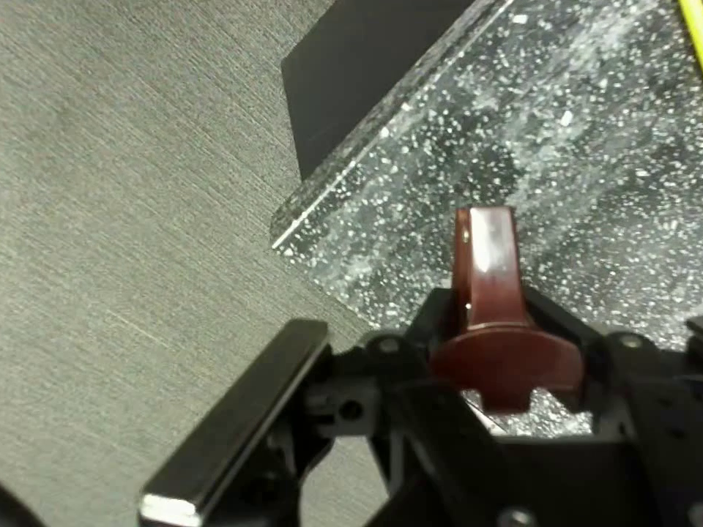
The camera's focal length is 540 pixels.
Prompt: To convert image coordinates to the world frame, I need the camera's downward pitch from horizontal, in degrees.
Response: 64°

